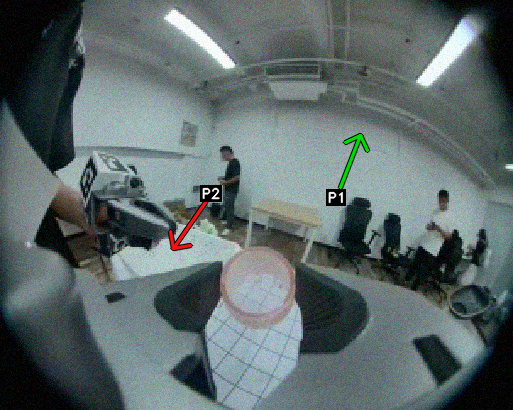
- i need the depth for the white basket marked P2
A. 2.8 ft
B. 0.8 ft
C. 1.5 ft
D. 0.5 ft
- C. 1.5 ft
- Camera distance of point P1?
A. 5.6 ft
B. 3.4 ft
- A. 5.6 ft
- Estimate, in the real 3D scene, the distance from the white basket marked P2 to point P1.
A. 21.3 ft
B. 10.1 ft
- B. 10.1 ft
